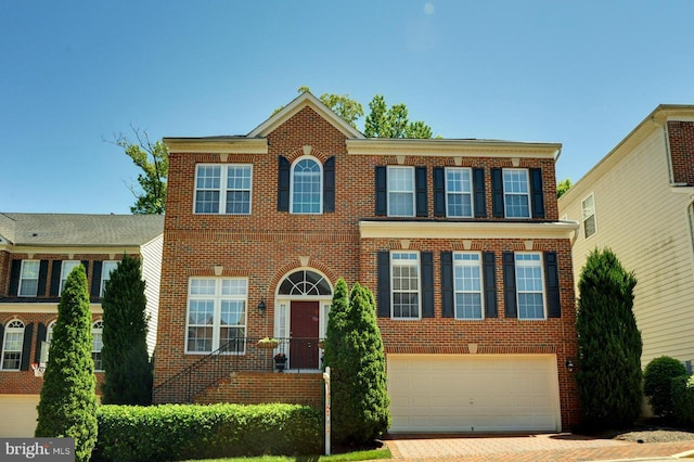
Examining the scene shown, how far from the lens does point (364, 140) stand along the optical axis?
1895cm

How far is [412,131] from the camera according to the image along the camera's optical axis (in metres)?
33.6

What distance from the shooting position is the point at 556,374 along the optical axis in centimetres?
1750

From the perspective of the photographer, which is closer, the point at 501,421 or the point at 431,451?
the point at 431,451

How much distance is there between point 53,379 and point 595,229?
18663 millimetres

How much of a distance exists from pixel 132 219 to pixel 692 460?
25.3 meters

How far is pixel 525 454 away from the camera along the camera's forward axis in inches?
516

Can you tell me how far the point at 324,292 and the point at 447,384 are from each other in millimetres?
4375

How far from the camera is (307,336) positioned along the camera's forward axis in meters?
18.1

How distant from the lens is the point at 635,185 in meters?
20.2

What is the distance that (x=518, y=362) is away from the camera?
1784cm

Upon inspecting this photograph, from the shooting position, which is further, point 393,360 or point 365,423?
point 393,360

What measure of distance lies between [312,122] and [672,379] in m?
12.4

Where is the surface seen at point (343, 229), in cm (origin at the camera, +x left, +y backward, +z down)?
(11, -1858, -5)

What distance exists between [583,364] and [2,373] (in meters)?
22.3

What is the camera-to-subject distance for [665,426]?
1563 centimetres

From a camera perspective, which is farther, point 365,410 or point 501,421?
point 501,421

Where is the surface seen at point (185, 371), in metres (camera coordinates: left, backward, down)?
(4.51, -17.42, 3.94)

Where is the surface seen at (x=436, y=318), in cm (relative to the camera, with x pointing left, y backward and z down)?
(-253, -1756, 247)

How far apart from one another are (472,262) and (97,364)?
16.8 m

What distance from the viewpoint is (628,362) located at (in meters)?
16.2
